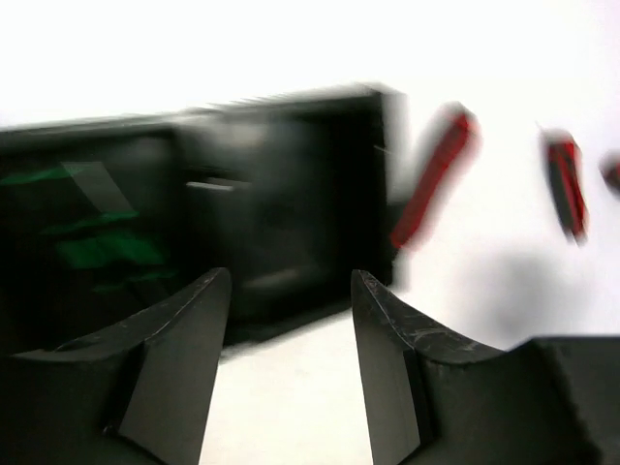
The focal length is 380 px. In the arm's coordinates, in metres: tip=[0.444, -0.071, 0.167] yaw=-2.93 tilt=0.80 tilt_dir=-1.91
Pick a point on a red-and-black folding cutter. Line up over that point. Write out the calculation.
Red-and-black folding cutter: pixel (560, 147)
Where the gripper would land: (199, 218)
Offset right in the picture ≈ 0.403 m
Offset up in the picture ≈ 0.052 m
Picture right, in the arm's axes = (cos(yaw), sin(yaw)) = (cos(-2.93), sin(-2.93)) = (-0.978, -0.210)
Picture up, in the arm's axes = (-sin(yaw), cos(yaw)) = (0.210, -0.978)
Move = offset right × picture right + offset up × picture up = 0.403 × (-0.978, -0.210) + 0.052 × (0.210, -0.978) = (-0.383, -0.135) m
Target = tip + move = (0.444, -0.071) + (-0.383, -0.135) = (0.061, -0.206) m
Distance to move = √((-0.383)² + (-0.135)²) = 0.406 m
Lined up already (within 0.02 m)? 0.406 ≥ 0.02, so no
